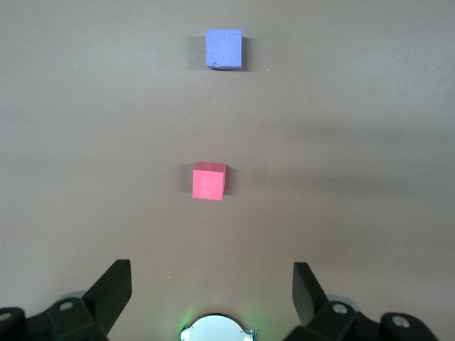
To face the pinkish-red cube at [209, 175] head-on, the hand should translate 0.03 m left and 0.03 m up.
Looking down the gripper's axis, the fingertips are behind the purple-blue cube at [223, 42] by 0.33 m.
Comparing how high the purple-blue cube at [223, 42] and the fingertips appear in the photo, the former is higher.
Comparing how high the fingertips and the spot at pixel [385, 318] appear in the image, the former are higher.
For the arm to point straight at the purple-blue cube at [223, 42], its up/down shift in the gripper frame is 0.26 m up.
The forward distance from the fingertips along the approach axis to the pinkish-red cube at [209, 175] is 0.38 m.
